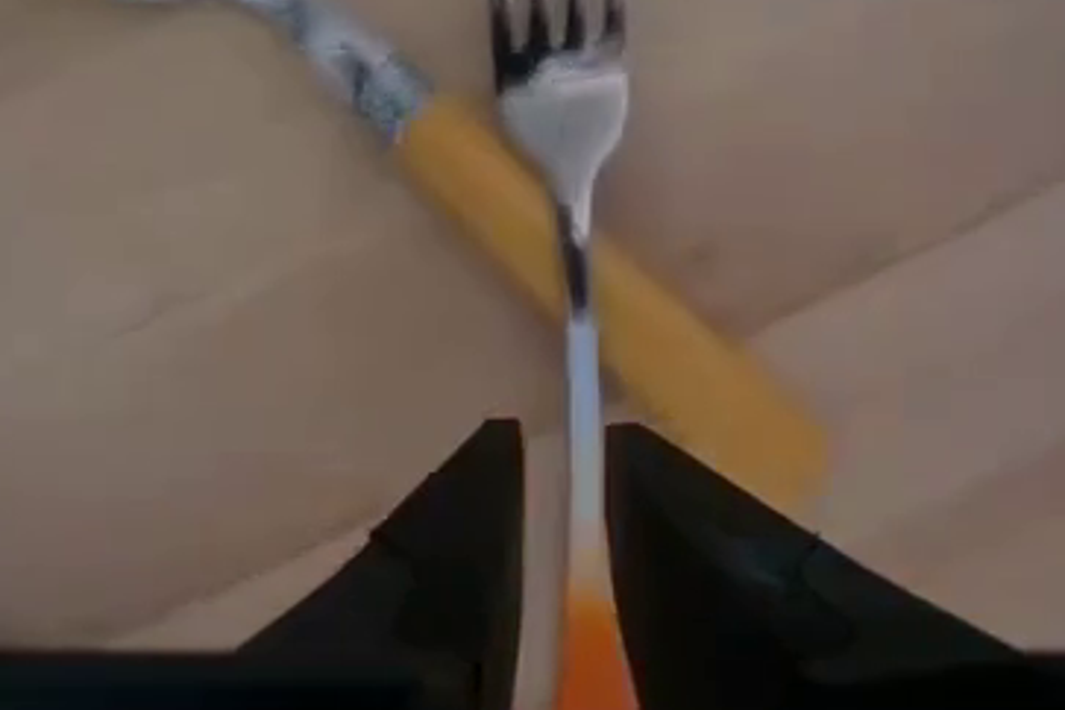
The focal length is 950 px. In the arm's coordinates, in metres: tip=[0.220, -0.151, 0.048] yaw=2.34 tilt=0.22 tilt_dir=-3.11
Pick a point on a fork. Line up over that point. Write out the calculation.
Fork: at (564, 209)
Where the gripper would land: (496, 349)
Error right in the image: about 0.010 m
Error up in the image: about 0.025 m
Image right, in the arm's axes = (cos(yaw), sin(yaw)) = (cos(2.34), sin(2.34)) = (-0.696, 0.718)
Image up, in the arm's axes = (-sin(yaw), cos(yaw)) = (-0.718, -0.696)
Move = error right * image right + error up * image up = 0.010 * (-0.696, 0.718) + 0.025 * (-0.718, -0.696) = (-0.025, -0.010) m
New position = tip + move = (0.220, -0.151) + (-0.025, -0.010) = (0.195, -0.161) m
Length of the move = sqrt((-0.025)^2 + (-0.010)^2) = 0.027 m
Lined up to begin with (within 0.02 m)? 0.027 >= 0.02, so no
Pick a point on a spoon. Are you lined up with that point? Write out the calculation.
Spoon: at (327, 36)
Where the gripper would land: (496, 349)
Error right in the image: about -0.028 m
Error up in the image: about 0.053 m
Image right, in the arm's axes = (cos(yaw), sin(yaw)) = (cos(2.34), sin(2.34)) = (-0.696, 0.718)
Image up, in the arm's axes = (-sin(yaw), cos(yaw)) = (-0.718, -0.696)
Move = error right * image right + error up * image up = -0.028 * (-0.696, 0.718) + 0.053 * (-0.718, -0.696) = (-0.019, -0.057) m
New position = tip + move = (0.220, -0.151) + (-0.019, -0.057) = (0.201, -0.208) m
Length of the move = sqrt((-0.019)^2 + (-0.057)^2) = 0.060 m
Lined up (within 0.02 m)? 0.060 >= 0.02, so no
